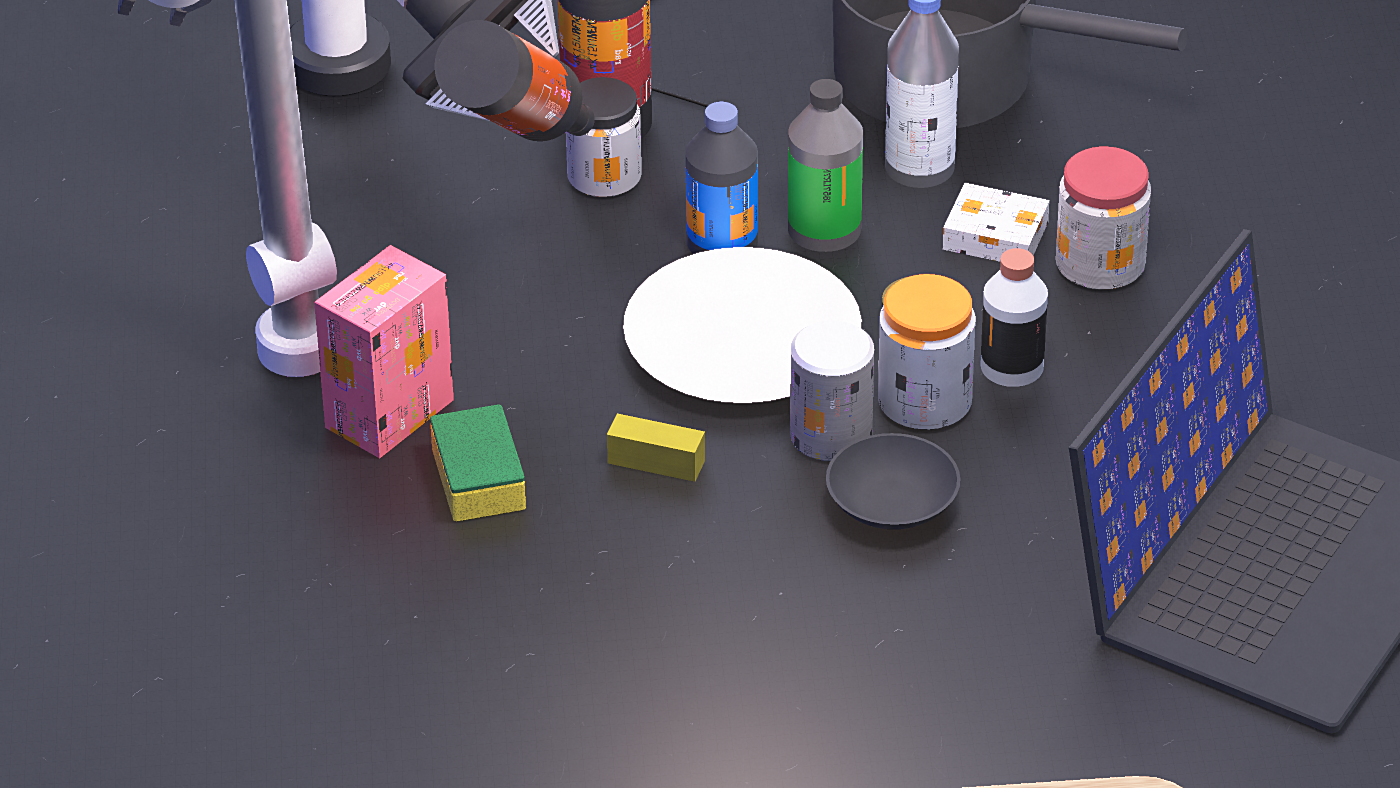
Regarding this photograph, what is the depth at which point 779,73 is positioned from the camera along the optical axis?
174.77 inches

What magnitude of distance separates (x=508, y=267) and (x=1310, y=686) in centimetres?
90.0

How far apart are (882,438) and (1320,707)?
48.2 cm

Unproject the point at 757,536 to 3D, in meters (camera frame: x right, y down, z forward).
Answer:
(0.051, 0.125, 3.942)

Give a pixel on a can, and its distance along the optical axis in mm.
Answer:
[830, 388], 3950 mm

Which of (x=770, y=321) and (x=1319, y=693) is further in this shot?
(x=770, y=321)

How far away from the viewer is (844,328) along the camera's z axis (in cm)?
398.1

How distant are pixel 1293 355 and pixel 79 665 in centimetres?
114.4

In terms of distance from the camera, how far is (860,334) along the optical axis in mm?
3975

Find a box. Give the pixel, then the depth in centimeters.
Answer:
(384,350), 395.3 centimeters

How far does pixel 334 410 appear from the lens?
4.027 m

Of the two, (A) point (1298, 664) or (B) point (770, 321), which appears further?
(B) point (770, 321)

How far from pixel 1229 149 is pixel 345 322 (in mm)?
934

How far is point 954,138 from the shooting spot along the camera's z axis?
429.2 centimetres

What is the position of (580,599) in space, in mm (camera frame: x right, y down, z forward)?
(-104, 178, 3885)

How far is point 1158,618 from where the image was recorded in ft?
12.609

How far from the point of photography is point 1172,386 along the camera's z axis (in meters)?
3.846

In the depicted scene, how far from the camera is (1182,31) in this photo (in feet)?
13.935
